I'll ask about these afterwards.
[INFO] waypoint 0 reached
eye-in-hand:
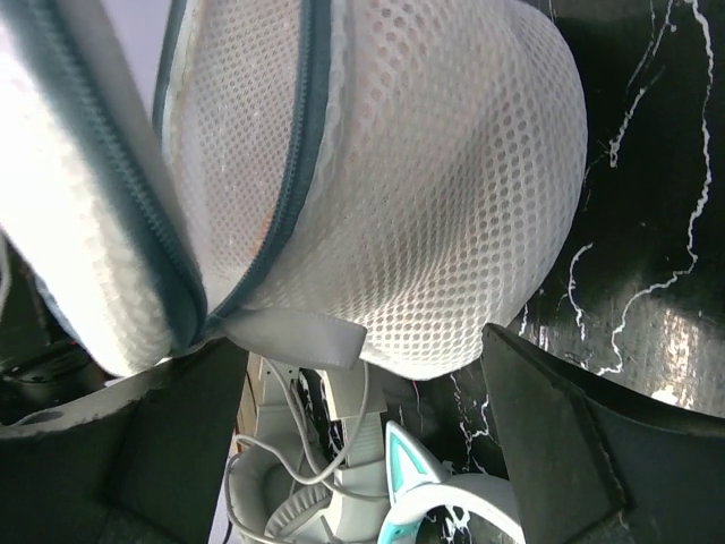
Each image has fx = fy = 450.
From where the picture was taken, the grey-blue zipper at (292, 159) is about ten centimetres away.
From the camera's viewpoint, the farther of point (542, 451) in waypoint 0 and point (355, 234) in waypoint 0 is point (355, 234) in waypoint 0.
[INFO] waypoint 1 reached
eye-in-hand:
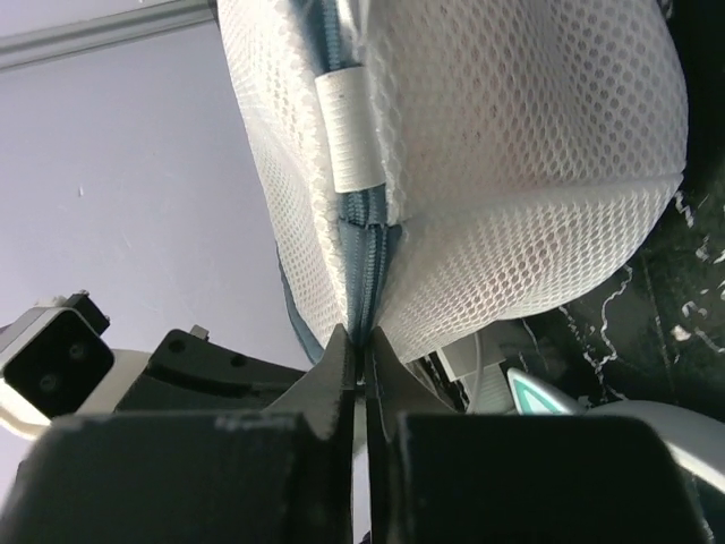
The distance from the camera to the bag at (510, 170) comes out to twelve centimetres.
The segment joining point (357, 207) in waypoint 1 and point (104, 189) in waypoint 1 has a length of sixty-eight centimetres.
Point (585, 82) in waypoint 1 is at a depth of thirteen centimetres.
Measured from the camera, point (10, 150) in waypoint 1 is sixty-one centimetres away.
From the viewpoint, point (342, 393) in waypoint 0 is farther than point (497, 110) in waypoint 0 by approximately fifteen centimetres.
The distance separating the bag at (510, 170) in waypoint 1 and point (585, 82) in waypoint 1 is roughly three centimetres.
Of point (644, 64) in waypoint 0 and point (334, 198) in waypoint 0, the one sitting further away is point (644, 64) in waypoint 0.
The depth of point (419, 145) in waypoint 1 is eleven centimetres.
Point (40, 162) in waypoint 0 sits seven centimetres from the camera.
